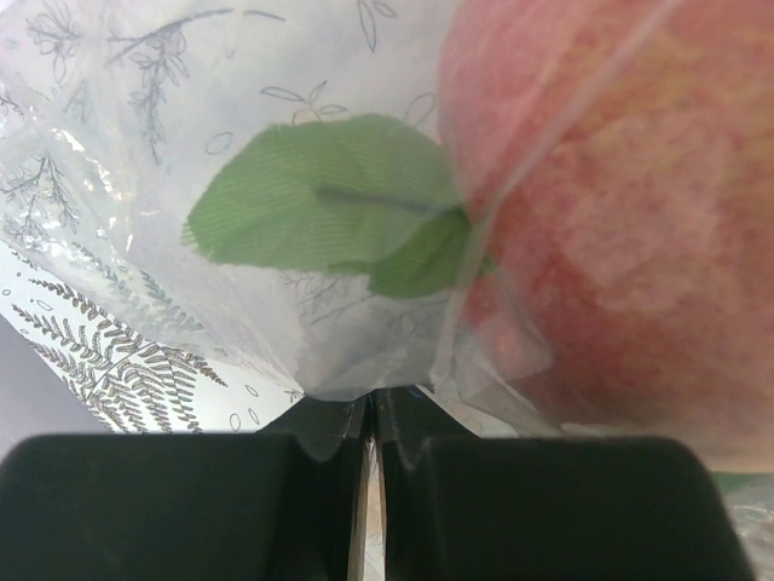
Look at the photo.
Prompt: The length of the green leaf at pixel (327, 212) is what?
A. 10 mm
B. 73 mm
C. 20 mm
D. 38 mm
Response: B

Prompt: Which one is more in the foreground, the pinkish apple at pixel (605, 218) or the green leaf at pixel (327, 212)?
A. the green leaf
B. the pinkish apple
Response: B

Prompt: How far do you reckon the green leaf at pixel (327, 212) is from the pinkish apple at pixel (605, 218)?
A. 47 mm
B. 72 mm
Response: B

